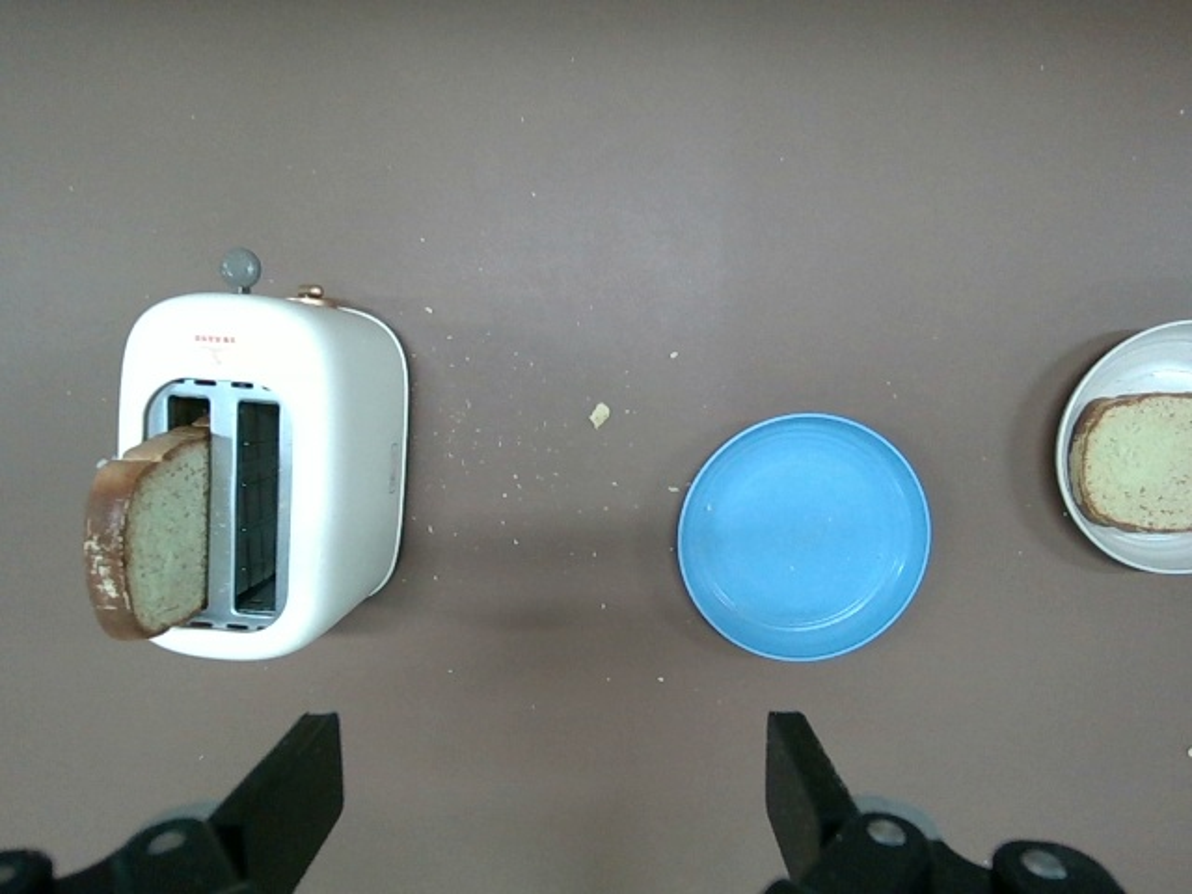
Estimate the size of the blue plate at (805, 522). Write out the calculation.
Physical size ≈ 19.9 cm
Opposite edges: (714, 627), (893, 448)
Size in the image = √((893 − 714)² + (627 − 448)²) = 253 px
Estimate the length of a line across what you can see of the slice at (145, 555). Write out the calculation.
Physical size ≈ 10.4 cm
Opposite edges: (143, 638), (148, 441)
Size in the image = √((148 − 143)² + (638 − 441)²) = 197 px
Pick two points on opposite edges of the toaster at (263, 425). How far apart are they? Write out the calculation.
Physical size ≈ 21.5 cm
Opposite edges: (263, 297), (263, 658)
Size in the image = 658 − 297 = 361 px
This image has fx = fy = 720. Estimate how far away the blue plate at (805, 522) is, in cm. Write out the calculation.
Distance = focal length × physical size ÷ size in the image = 720 × 19.9 ÷ 253 = 56.6 cm
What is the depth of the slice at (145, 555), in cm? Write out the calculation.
Distance = focal length × physical size ÷ size in the image = 720 × 10.4 ÷ 197 = 38.0 cm
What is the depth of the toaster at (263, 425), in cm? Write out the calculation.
Distance = focal length × physical size ÷ size in the image = 720 × 21.5 ÷ 361 = 42.9 cm
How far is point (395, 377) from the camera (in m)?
0.535
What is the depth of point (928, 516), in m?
0.557
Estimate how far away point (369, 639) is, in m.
0.602
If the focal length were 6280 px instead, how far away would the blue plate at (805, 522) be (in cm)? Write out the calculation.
Distance = focal length × physical size ÷ size in the image = 6280 × 19.9 ÷ 253 = 494.0 cm
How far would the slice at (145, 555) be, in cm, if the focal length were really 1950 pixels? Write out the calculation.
Distance = focal length × physical size ÷ size in the image = 1950 × 10.4 ÷ 197 = 102.9 cm
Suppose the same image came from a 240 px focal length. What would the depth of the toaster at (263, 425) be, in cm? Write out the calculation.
Distance = focal length × physical size ÷ size in the image = 240 × 21.5 ÷ 361 = 14.3 cm
